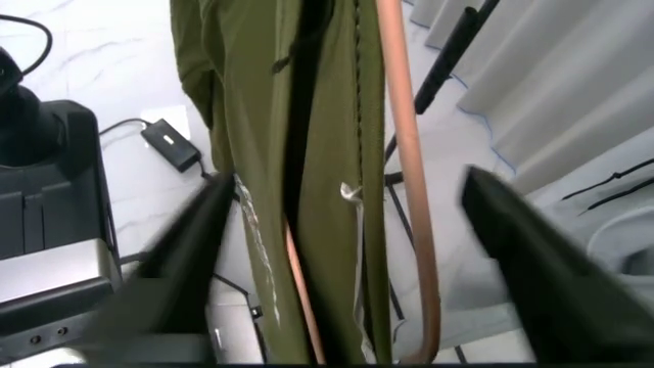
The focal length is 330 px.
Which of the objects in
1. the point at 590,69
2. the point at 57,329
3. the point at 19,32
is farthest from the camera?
the point at 19,32

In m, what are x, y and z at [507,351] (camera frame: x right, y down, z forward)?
(0.605, 0.567, 1.083)

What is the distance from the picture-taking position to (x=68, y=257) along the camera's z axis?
38.1 centimetres

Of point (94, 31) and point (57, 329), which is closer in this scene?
point (57, 329)

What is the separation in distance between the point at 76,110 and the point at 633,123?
4.267 ft

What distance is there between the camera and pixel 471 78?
152.3 centimetres

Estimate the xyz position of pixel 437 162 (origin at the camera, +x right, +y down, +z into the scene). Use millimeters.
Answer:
(470, -81, 1381)

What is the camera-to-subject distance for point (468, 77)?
1.540 meters

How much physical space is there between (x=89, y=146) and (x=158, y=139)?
75.8cm

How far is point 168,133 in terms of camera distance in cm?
116.1

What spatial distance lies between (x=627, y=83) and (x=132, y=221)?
1560 millimetres

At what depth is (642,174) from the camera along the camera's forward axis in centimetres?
39.8

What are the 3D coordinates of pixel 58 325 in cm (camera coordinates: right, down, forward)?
(-30.7, 16.7, 37.3)

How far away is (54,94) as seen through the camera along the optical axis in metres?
1.191

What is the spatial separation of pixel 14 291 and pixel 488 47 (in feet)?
5.250

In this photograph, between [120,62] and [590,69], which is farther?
[120,62]

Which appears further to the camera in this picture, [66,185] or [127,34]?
[127,34]

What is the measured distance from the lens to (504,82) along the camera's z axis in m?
1.323

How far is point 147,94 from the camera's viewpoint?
1266mm

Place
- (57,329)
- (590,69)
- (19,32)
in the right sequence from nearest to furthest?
(57,329), (590,69), (19,32)

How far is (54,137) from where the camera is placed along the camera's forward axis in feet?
1.368

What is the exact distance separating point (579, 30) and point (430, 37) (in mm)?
689

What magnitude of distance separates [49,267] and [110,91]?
1.091 m
